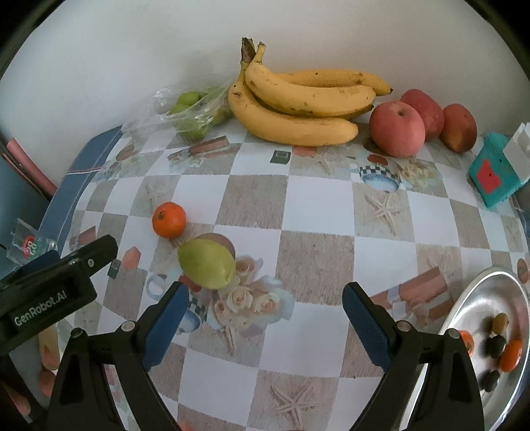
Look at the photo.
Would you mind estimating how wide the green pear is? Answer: About 38 mm
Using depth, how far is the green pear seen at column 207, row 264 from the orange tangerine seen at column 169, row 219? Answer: About 69 mm
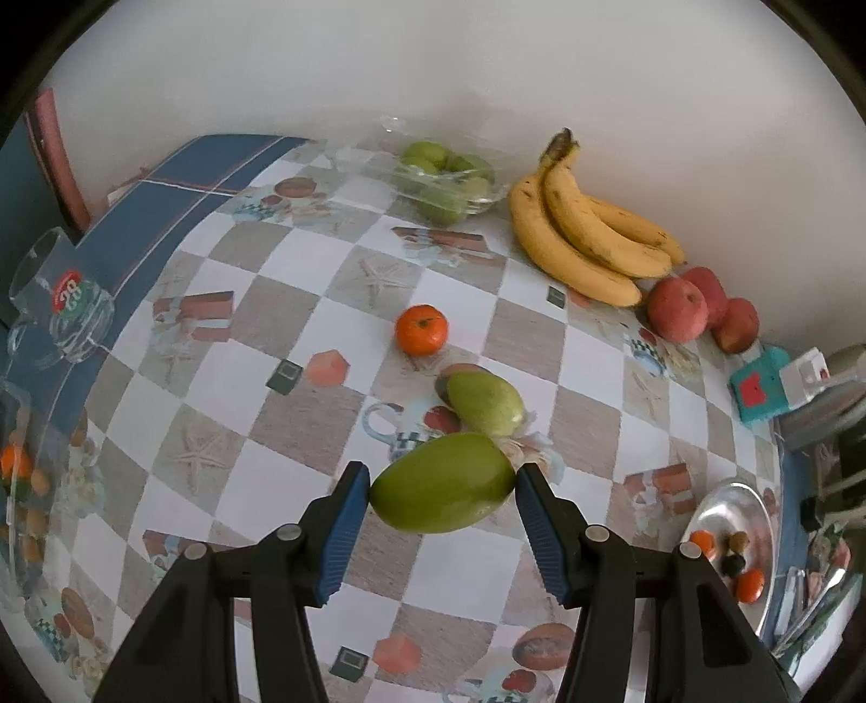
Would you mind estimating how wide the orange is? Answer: About 37 mm
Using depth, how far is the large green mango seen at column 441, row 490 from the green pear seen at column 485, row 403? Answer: About 108 mm
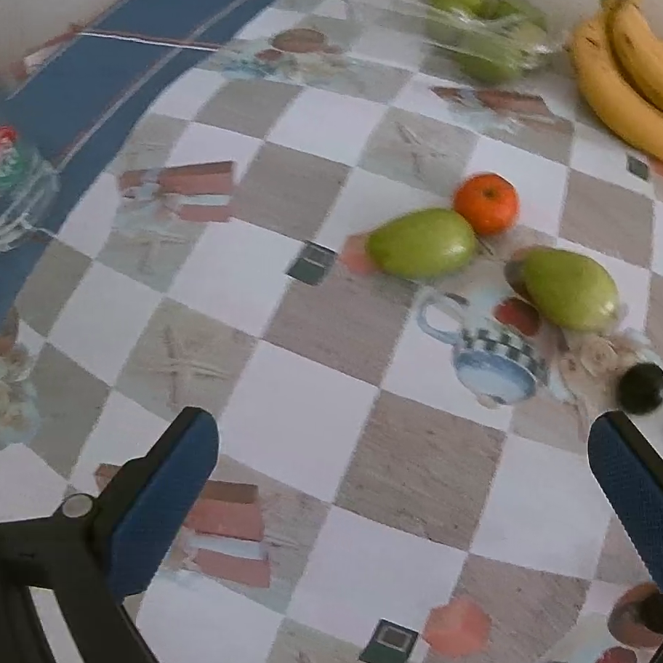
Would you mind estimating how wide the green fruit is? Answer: About 36 mm
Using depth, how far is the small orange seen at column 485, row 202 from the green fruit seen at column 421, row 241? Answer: About 48 mm
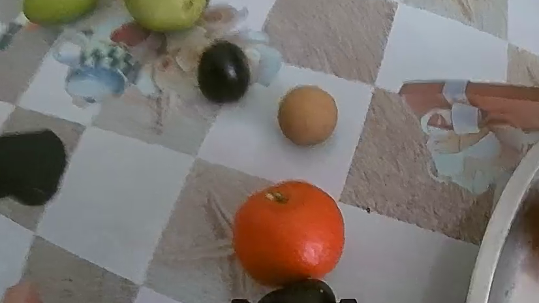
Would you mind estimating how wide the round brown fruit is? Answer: About 25 mm
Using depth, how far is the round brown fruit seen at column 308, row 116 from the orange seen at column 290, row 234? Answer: About 56 mm
